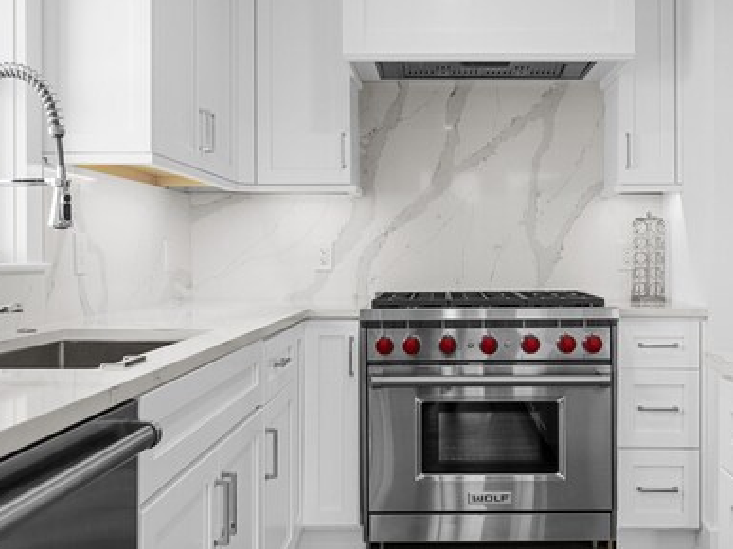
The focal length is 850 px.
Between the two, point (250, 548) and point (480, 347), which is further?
point (480, 347)

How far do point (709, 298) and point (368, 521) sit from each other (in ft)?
4.94

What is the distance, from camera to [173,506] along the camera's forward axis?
164 cm

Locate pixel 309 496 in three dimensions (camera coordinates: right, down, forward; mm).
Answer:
(-211, 839, 3235)

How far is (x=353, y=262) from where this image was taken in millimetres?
3816

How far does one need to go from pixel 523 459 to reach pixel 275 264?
1.41m

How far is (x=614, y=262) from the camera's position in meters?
3.71

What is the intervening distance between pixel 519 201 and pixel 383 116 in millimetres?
715

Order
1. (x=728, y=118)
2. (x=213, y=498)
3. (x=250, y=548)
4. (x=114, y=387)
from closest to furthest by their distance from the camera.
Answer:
(x=114, y=387) < (x=213, y=498) < (x=250, y=548) < (x=728, y=118)

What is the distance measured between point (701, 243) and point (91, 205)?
2.16m

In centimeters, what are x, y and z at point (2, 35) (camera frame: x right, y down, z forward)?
(-98, -65, 241)

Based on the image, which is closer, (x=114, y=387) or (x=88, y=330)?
(x=114, y=387)

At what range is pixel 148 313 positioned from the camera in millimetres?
3047

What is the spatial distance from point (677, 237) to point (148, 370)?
2.56m

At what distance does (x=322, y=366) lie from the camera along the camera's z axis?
3.24 meters

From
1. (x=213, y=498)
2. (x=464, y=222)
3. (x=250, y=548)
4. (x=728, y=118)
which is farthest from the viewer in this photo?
(x=464, y=222)

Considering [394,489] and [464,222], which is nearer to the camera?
[394,489]

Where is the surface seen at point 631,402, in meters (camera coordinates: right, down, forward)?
(0.99, 0.48, 3.12)

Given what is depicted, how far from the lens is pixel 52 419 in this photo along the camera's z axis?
1124 mm

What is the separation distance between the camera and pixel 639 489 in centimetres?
312

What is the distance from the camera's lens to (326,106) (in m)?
3.47

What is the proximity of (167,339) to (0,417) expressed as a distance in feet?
3.93

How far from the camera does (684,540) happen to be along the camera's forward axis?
3159mm
